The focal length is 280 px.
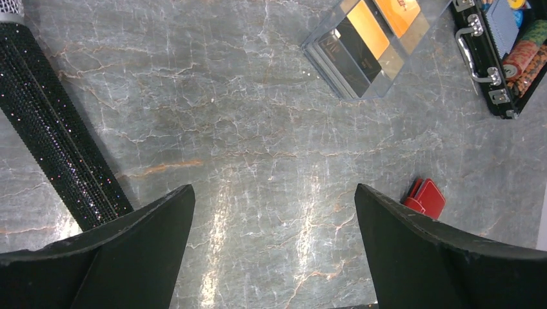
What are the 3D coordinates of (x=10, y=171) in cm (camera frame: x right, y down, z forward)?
(-20.7, 1.2, 21.4)

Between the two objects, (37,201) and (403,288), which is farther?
(37,201)

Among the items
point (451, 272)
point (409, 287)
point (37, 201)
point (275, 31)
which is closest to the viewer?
point (451, 272)

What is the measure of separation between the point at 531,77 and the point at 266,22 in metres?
0.521

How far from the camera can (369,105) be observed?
1.252 feet

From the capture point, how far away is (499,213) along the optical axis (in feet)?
1.855

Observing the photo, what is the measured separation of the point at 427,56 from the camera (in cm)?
43.2

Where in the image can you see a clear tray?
[320,58]

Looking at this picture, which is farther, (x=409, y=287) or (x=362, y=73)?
(x=362, y=73)

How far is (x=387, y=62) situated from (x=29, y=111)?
36.9 cm

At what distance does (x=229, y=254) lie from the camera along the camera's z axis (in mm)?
302

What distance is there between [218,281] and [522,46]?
634 millimetres

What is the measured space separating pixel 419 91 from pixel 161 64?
36.8 centimetres

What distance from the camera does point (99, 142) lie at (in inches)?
9.45

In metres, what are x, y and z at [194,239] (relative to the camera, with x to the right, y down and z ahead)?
(-0.085, 0.086, 0.284)

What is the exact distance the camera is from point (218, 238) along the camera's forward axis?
0.295 metres

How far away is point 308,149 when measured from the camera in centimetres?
34.0

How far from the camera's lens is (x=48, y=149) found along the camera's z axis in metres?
0.195
